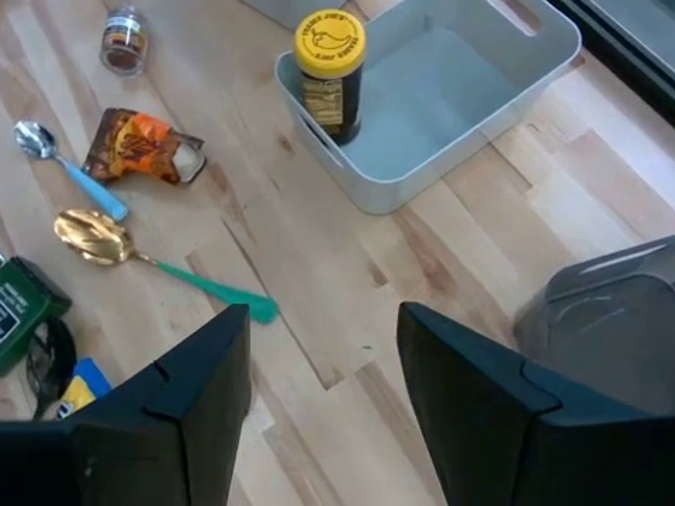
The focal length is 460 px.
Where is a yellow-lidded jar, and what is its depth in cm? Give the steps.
Position in the image: (331, 42)
Endpoints: (303, 77), (360, 77)
Apparent span = 360 - 303 = 57 px
Actual span ≈ 4.1 cm
Depth = focal length × actual span / apparent span = 460 × 4.1 / 57 = 33.1 cm
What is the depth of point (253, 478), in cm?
33.3
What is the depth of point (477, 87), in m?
0.407
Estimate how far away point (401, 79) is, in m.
0.420
